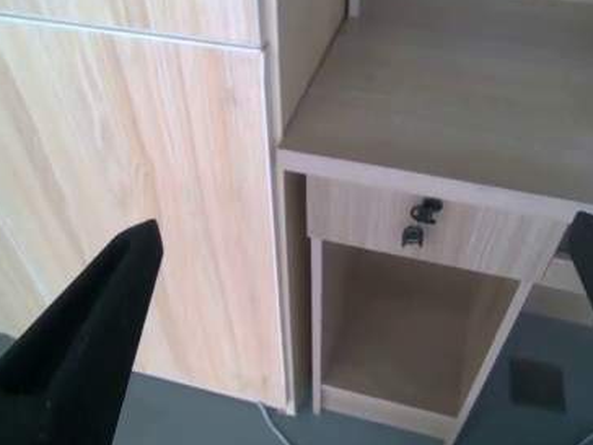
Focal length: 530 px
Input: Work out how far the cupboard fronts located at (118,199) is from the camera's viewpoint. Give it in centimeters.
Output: approx. 67.0 centimeters
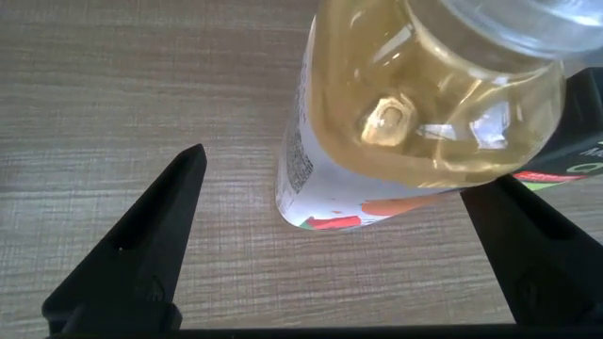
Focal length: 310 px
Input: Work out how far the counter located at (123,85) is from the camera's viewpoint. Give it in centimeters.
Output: approx. 20.5 centimeters
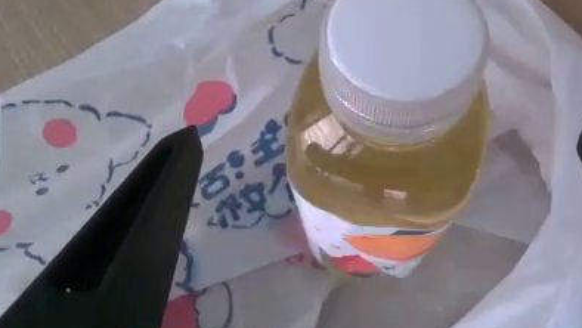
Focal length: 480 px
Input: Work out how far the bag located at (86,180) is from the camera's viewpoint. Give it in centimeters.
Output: approx. 21.2 centimeters
